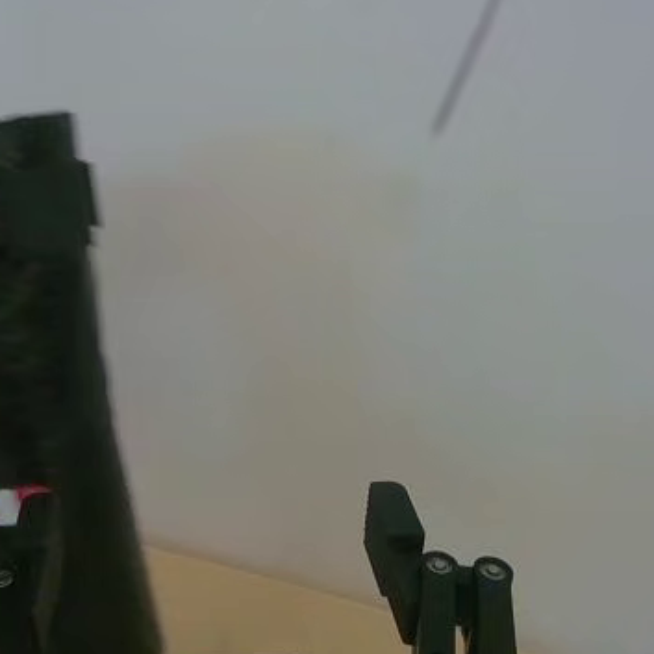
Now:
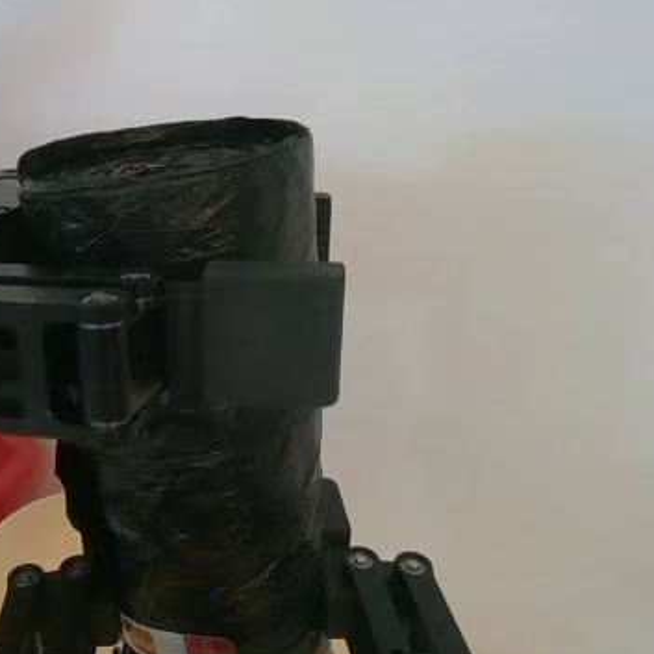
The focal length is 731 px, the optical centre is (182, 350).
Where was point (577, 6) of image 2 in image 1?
[251, 35]
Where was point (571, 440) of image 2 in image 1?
[334, 360]
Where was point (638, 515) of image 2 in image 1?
[395, 408]
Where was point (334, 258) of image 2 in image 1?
[129, 256]
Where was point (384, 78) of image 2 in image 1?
[135, 106]
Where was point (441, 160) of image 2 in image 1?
[190, 160]
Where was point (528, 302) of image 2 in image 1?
[277, 258]
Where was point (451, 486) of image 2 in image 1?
[260, 426]
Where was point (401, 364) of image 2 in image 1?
[199, 332]
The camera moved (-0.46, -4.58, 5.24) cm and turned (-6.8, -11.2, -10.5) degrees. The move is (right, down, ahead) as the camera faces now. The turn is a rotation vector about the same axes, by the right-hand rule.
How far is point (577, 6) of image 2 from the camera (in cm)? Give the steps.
Same point in image 1: (251, 35)
Lens distortion: small
With the camera's turn undone = (251, 35) rotated by (6.8, 11.2, 10.5) degrees = (481, -58)
Disparity in x = 481 - 577 = -96 px
Pixels from centre = 481 - 182 = 299 px
Depth = (focal length * move right - pixels from centre * move ahead) / disparity = (731 * (-0.46) - 299 * 5.24) / (-96) = (-336.26 - 1566.76) / (-96) = -1903.02 / (-96) = 19.8 cm
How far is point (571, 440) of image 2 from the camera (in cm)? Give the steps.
Same point in image 1: (334, 360)
Lens distortion: small
With the camera's turn undone = (334, 360) rotated by (6.8, 11.2, 10.5) degrees = (495, 314)
Disparity in y = 314 - 440 = -126 px
Pixels from centre = 314 - 350 = -36 px
Depth = (focal length * move down - pixels from centre * move ahead) / disparity = (731 * (-4.58) - (-36) * 5.24) / (-126) = (-3347.98 - (-188.64)) / (-126) = -3159.34 / (-126) = 25.1 cm
